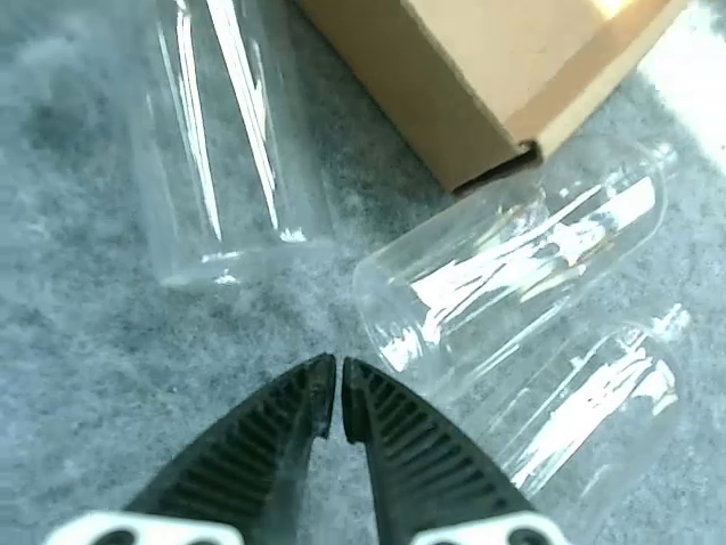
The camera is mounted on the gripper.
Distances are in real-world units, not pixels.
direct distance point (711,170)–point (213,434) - 8.4 inches
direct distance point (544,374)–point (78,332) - 5.3 inches
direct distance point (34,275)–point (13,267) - 0.2 inches
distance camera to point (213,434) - 3.9 inches
